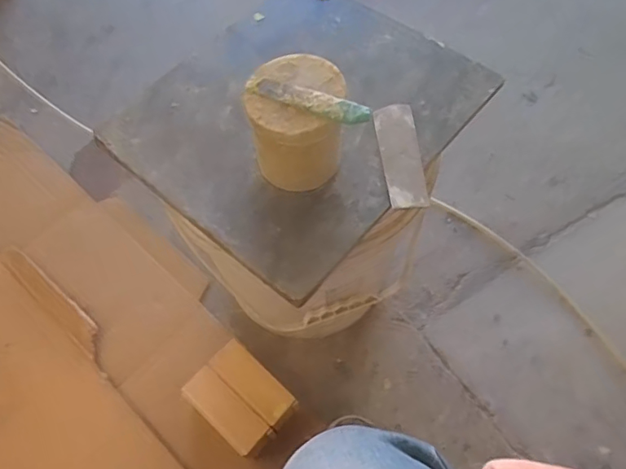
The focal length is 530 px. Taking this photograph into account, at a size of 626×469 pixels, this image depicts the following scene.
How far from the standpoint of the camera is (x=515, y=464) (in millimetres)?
286

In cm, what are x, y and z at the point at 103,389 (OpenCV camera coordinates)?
(-31.2, 23.1, 78.7)

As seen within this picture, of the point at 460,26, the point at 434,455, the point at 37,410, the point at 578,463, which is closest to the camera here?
the point at 434,455

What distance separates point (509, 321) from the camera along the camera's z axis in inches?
32.61

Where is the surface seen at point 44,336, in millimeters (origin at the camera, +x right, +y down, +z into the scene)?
(-415, 158, 818)

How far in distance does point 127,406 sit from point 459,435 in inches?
18.87

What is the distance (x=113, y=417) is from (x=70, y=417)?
6.6 cm

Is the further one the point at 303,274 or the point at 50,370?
the point at 50,370

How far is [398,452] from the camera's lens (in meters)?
0.36

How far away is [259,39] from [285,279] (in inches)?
11.38

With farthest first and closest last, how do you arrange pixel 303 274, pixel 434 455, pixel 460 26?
1. pixel 460 26
2. pixel 303 274
3. pixel 434 455

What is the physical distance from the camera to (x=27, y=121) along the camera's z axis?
1.02 meters

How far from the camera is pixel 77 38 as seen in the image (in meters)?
1.12

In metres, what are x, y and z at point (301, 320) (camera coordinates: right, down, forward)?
(-0.015, 0.107, 0.657)

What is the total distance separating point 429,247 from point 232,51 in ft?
1.56

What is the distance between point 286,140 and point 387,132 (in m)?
0.14

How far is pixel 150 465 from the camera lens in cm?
74.5

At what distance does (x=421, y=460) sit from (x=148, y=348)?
21.84 inches

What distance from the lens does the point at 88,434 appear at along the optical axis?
76.4 centimetres

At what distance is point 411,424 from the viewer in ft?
2.48

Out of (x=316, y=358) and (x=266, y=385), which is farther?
(x=316, y=358)

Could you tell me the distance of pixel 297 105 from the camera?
423 mm

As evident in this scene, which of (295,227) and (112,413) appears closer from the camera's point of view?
(295,227)
